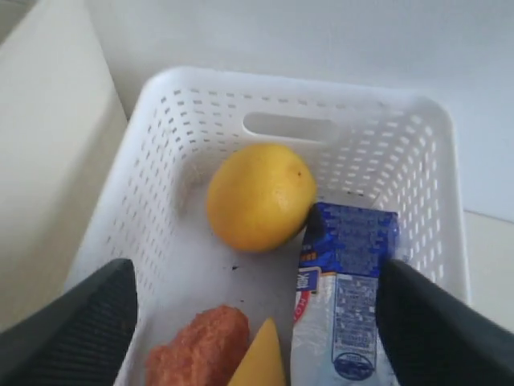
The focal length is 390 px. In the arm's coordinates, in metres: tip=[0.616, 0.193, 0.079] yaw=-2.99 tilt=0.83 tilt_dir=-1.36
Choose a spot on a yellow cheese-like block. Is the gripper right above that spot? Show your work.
Yellow cheese-like block: at (261, 369)
Going straight down, the gripper lands at: (265, 323)
Error right in the image ≈ -0.003 m
Error up in the image ≈ -0.020 m
Image right, in the arm's axes = (cos(yaw), sin(yaw)) = (cos(-2.99), sin(-2.99)) = (-0.989, -0.151)
Image up, in the arm's axes = (-sin(yaw), cos(yaw)) = (0.151, -0.989)
Move = error right × image right + error up × image up = -0.003 × (-0.989, -0.151) + (-0.020) × (0.151, -0.989) = (0.000, 0.020) m
New position = tip + move = (0.616, 0.193) + (0.000, 0.020) = (0.616, 0.213) m
Distance to move = √(0.000² + 0.020²) = 0.02000 m
Lined up (within 0.02 m)? 0.02000 ≥ 0.02, so no
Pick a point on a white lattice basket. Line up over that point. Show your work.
White lattice basket: at (377, 146)
Going straight down, the gripper lands at: (265, 323)
Error right in the image ≈ 0.061 m
Error up in the image ≈ 0.088 m
Image right, in the arm's axes = (cos(yaw), sin(yaw)) = (cos(-2.99), sin(-2.99)) = (-0.989, -0.151)
Image up, in the arm's axes = (-sin(yaw), cos(yaw)) = (0.151, -0.989)
Move = error right × image right + error up × image up = 0.061 × (-0.989, -0.151) + 0.088 × (0.151, -0.989) = (-0.047, -0.096) m
New position = tip + move = (0.616, 0.193) + (-0.047, -0.096) = (0.569, 0.097) m
Distance to move = √((-0.047)² + (-0.096)²) = 0.107 m
Lined up already (within 0.02 m)? 0.107 ≥ 0.02, so no
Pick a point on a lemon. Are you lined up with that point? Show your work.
Lemon: at (261, 193)
Going straight down, the gripper lands at: (265, 323)
Error right in the image ≈ -0.002 m
Error up in the image ≈ 0.061 m
Image right, in the arm's axes = (cos(yaw), sin(yaw)) = (cos(-2.99), sin(-2.99)) = (-0.989, -0.151)
Image up, in the arm's axes = (-sin(yaw), cos(yaw)) = (0.151, -0.989)
Move = error right × image right + error up × image up = -0.002 × (-0.989, -0.151) + 0.061 × (0.151, -0.989) = (0.011, -0.060) m
New position = tip + move = (0.616, 0.193) + (0.011, -0.060) = (0.627, 0.133) m
Distance to move = √(0.011² + (-0.060)²) = 0.061 m
Lined up (within 0.02 m)? 0.061 ≥ 0.02, so no
